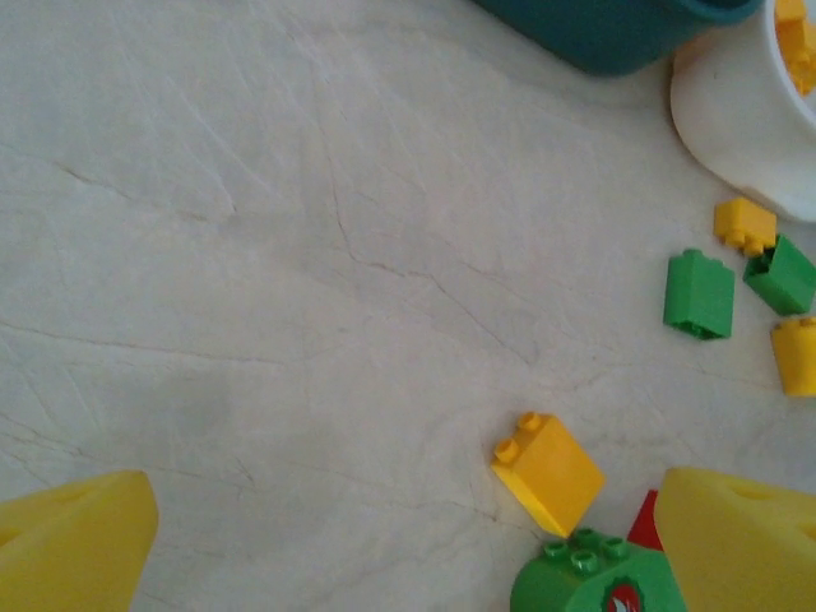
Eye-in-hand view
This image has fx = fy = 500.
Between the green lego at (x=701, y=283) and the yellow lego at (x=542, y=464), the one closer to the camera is the yellow lego.
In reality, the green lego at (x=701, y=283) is 3.5 cm wide.
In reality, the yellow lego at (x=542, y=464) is 4.2 cm wide.
